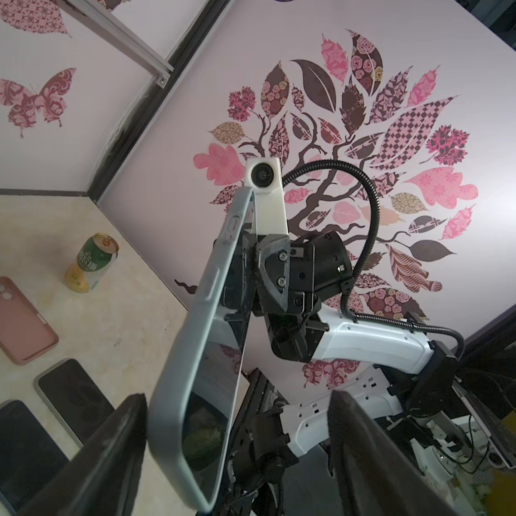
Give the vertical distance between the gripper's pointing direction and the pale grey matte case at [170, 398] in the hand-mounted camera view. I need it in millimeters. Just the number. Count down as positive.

-18

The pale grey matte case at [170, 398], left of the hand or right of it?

left

